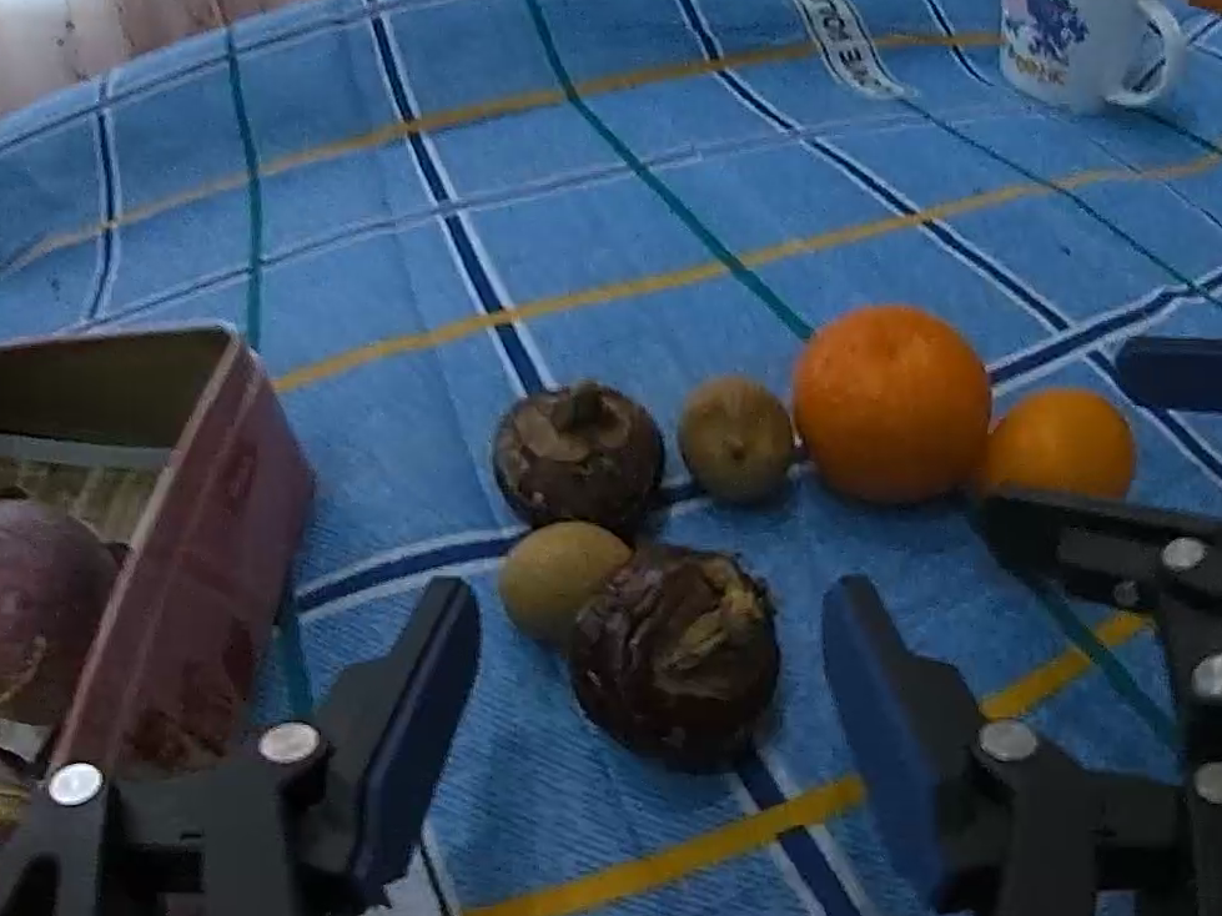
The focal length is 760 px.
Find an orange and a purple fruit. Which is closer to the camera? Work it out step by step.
Orange: at (889, 383), depth ≈ 15.6 cm
Purple fruit: at (21, 580), depth ≈ 10.7 cm
Compare the depths: 10.7 < 15.6
Closer: purple fruit
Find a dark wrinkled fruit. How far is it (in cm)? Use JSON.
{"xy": [673, 648], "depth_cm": 11.8}
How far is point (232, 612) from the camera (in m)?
0.136
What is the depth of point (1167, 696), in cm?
12.6
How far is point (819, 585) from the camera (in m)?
0.157
